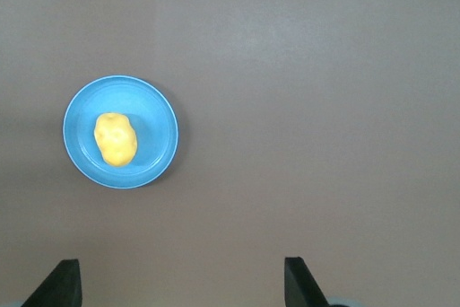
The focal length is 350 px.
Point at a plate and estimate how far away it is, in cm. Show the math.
Pixel: (130, 96)
Endpoints: (63, 131), (177, 131)
Size in pixels = 177 - 63 = 114 px
Real size ≈ 19.8 cm
Depth = focal length · real size / size in pixels = 350 · 19.8 / 114 = 60.8 cm
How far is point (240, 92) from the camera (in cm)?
60.8
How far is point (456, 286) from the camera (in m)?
0.682
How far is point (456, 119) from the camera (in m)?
0.620
